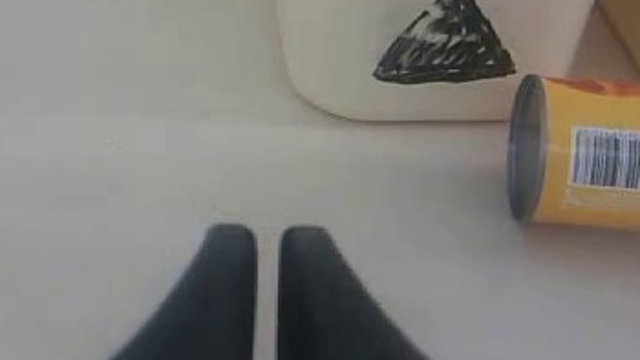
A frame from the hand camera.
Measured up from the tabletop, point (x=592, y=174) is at 5 centimeters.
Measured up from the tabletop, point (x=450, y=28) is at 6 centimeters.
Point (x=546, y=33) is 6 centimeters above the tabletop.
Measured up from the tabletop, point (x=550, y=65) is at 3 centimeters.
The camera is 27 centimeters above the tabletop.
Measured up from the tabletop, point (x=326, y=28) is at 6 centimeters.
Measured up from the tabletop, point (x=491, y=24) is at 6 centimeters.
